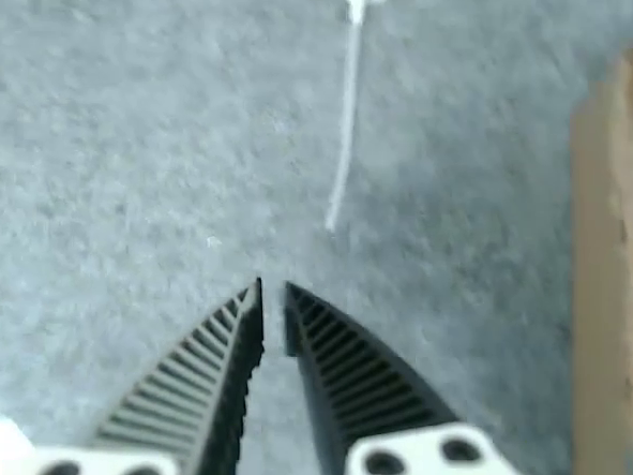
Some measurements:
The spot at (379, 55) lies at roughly 20.8 centimeters from the camera.
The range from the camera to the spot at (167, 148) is 22.0 centimeters.
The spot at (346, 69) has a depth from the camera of 20.9 centimeters.
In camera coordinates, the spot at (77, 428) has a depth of 20.6 centimeters.
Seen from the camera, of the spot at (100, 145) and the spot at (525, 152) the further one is the spot at (100, 145).
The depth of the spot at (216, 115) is 21.8 centimeters.
